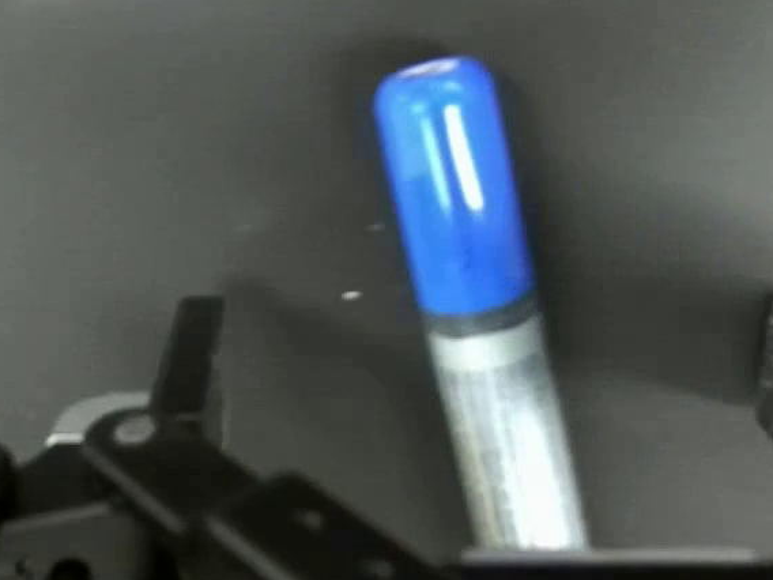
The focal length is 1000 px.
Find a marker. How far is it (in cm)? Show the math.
Location: (438, 116)
Edge pixels: (423, 322), (535, 297)
Apparent size = sqrt((535 - 423)**2 + (322 - 297)**2) = 115 px
True size ~ 1.8 cm
Distance = focal length * true size / apparent size = 1000 * 1.8 / 115 = 15.7 cm
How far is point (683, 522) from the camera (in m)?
0.178
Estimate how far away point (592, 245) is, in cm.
16.2
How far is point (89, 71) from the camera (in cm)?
16.4
